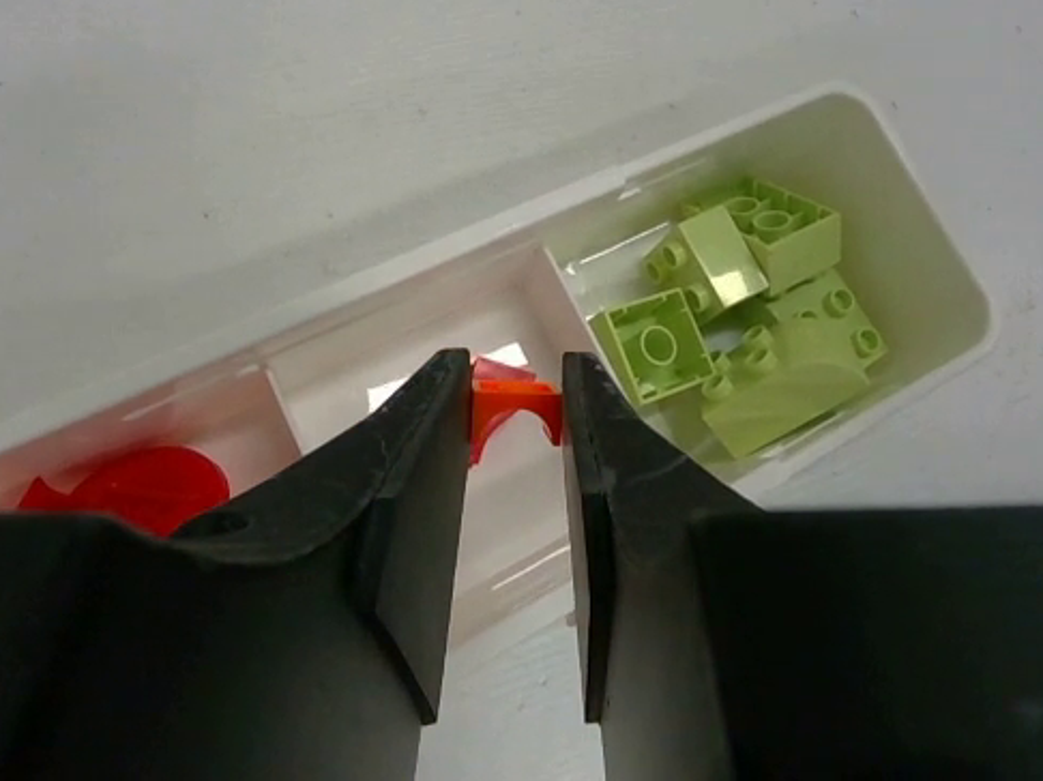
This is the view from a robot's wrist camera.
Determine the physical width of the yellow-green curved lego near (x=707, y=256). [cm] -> 2.9 centimetres
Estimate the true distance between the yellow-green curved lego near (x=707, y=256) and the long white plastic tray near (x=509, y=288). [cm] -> 6.5 centimetres
